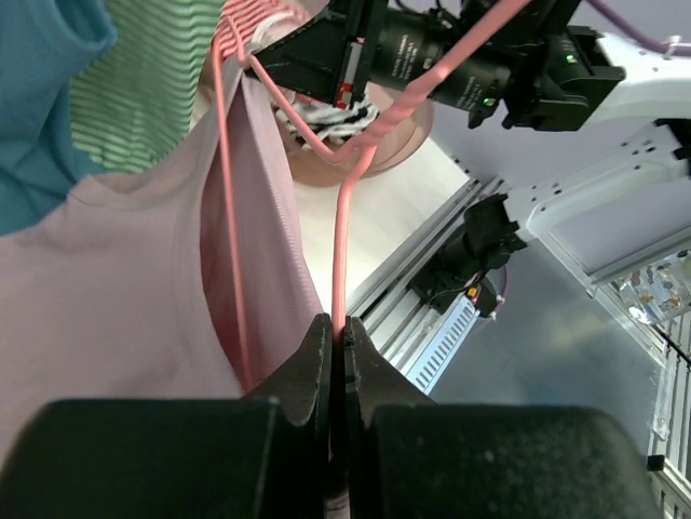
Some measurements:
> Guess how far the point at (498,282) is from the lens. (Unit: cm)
72.9 cm
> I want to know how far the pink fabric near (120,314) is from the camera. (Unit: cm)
33.6 cm
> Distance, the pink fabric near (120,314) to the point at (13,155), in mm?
177 mm
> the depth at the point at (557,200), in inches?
20.9 in
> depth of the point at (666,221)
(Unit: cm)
74.7 cm
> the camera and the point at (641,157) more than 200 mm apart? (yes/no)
yes
